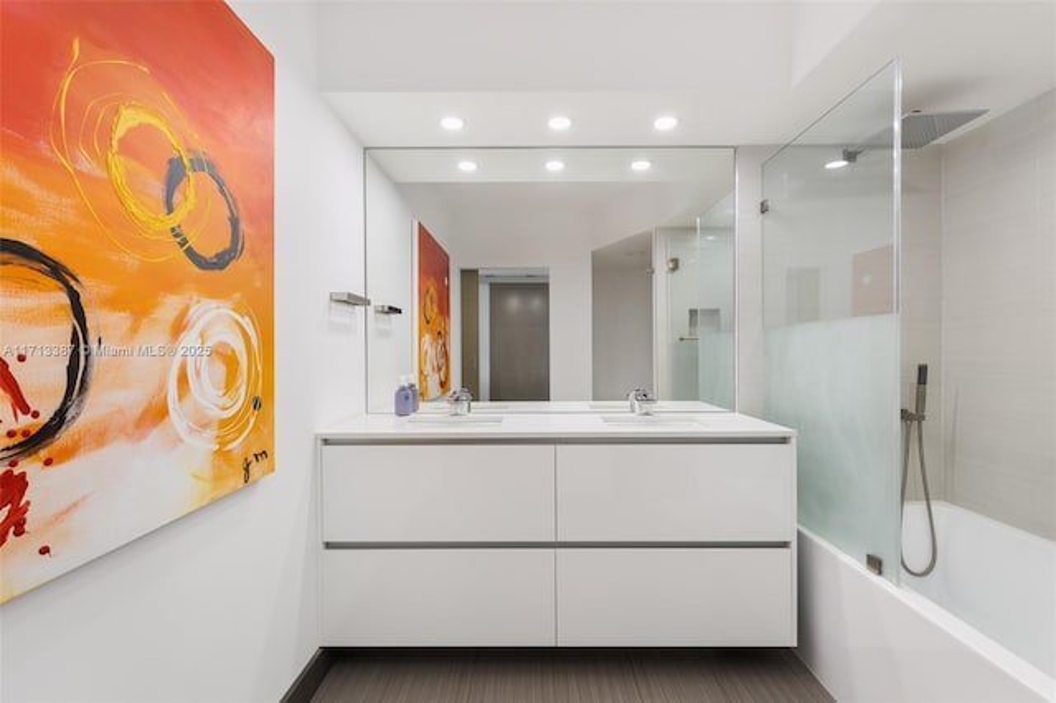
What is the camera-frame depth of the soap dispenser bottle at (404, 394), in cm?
213.9
